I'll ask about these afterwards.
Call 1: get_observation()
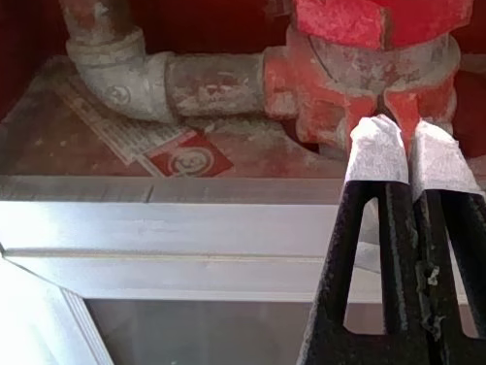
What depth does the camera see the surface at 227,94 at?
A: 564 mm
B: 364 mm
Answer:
B
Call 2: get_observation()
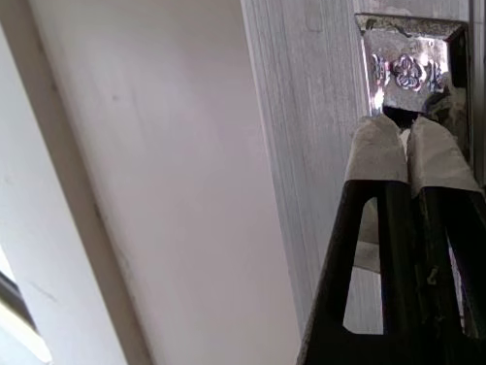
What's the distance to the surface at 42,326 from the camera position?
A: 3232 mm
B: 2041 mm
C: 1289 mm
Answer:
C
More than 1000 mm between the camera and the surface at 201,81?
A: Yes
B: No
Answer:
B
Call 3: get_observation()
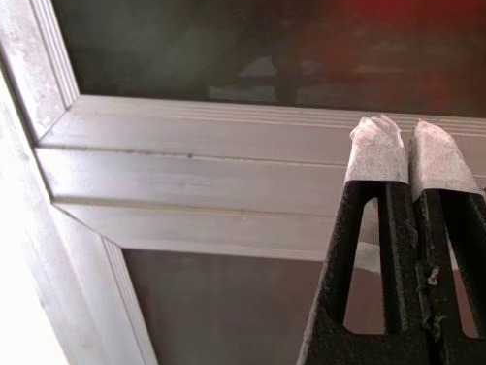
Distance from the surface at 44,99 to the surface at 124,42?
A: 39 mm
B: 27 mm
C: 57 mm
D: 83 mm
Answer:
C
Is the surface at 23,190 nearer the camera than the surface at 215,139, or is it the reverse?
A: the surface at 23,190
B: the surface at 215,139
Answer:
B
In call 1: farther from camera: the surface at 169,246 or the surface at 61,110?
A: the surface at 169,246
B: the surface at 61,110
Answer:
B
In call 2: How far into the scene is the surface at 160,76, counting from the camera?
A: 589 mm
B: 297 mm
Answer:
A
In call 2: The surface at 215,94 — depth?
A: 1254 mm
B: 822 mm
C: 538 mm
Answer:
C
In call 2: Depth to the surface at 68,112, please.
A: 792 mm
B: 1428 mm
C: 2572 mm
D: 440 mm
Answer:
A
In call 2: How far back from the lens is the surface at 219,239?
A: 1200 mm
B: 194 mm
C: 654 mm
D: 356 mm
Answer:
C
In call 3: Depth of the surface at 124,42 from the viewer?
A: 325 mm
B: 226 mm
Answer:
A
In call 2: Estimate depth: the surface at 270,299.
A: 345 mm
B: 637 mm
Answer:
B
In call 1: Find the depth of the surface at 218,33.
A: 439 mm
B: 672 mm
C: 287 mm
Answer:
A
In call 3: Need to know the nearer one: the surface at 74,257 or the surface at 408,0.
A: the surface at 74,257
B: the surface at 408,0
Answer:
B
